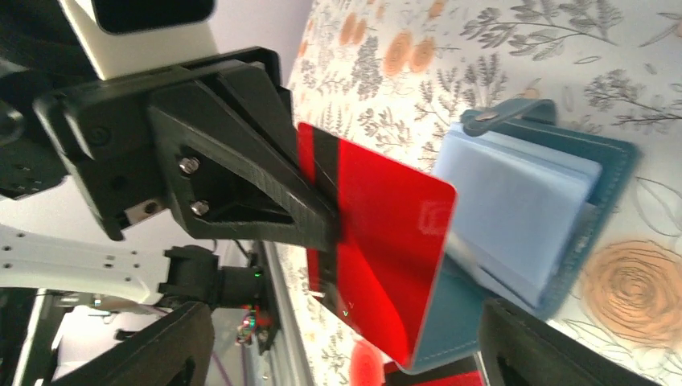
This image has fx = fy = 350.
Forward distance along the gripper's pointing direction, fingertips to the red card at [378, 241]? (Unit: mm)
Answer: About 16 millimeters, forward only.
